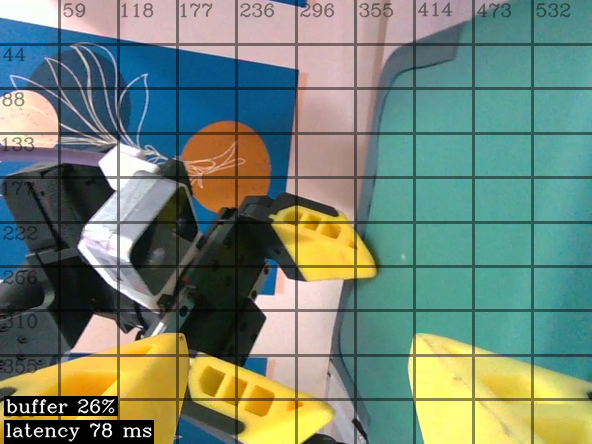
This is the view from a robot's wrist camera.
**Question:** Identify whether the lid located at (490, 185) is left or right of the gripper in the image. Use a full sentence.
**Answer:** To grasp the lid located at (490, 185), the jaws have to slide right.

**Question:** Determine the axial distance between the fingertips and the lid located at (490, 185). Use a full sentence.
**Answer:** The forward distance from the fingertips along the tool axis to the lid located at (490, 185) is 4.7 cm.

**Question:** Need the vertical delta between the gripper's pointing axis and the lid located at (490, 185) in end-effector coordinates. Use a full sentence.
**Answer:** Measured in the wrist cam image, the lid located at (490, 185)'s vertical distance from the end effector's aim line is 2.8 cm up.

